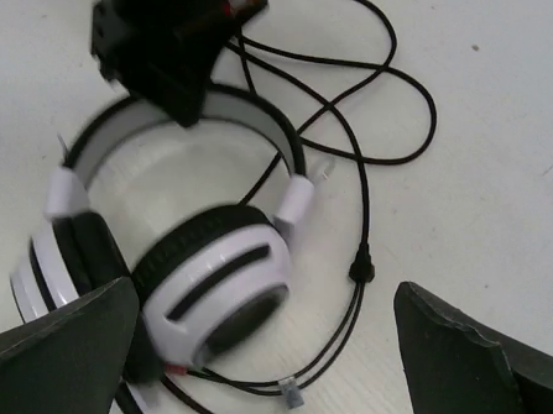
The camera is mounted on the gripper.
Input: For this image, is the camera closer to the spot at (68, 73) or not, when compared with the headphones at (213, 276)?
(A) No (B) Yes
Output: A
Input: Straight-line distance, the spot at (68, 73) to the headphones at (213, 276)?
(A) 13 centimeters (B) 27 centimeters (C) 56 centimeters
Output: B
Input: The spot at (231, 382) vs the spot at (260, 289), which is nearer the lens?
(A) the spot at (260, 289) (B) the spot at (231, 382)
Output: A
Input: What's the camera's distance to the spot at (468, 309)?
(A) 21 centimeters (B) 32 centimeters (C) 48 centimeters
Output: B
